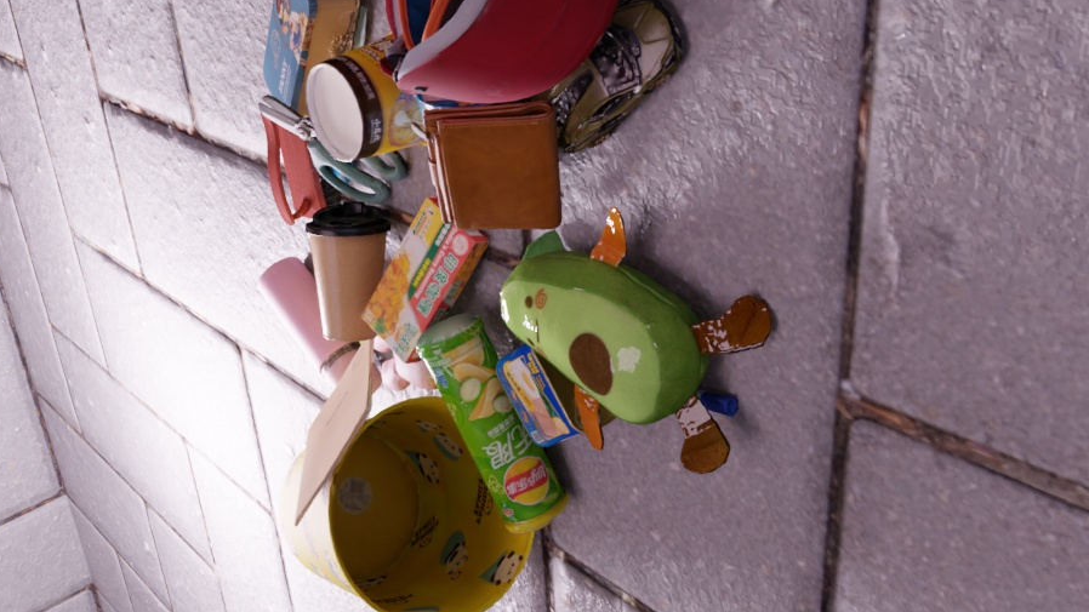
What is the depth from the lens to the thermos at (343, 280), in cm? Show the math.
Edge pixels: (352, 201), (333, 341)
Actual span across the line of sight: about 15.3 cm
Apparent span = sqrt((352 - 333)^2 + (341 - 201)^2) = 141 px
Focal length: about 1110 px
Depth = focal length * actual span / apparent span = 1110 * 15.3 / 141 = 120.4 cm
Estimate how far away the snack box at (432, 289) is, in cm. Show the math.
Edge pixels: (473, 230), (396, 358)
Actual span across the line of sight: about 15.0 cm
Apparent span = sqrt((473 - 396)^2 + (358 - 230)^2) = 149 px
Depth = focal length * actual span / apparent span = 1110 * 15.0 / 149 = 111.7 cm
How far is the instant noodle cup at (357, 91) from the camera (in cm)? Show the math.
Edge pixels: (347, 51), (389, 152)
Actual span across the line of sight: about 10.2 cm
Apparent span = sqrt((389 - 347)^2 + (152 - 51)^2) = 109 px
Depth = focal length * actual span / apparent span = 1110 * 10.2 / 109 = 103.9 cm
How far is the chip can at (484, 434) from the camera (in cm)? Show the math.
Edge pixels: (442, 320), (543, 527)
Actual span across the line of sight: about 22.8 cm
Apparent span = sqrt((543 - 442)^2 + (527 - 320)^2) = 230 px
Depth = focal length * actual span / apparent span = 1110 * 22.8 / 230 = 110.0 cm
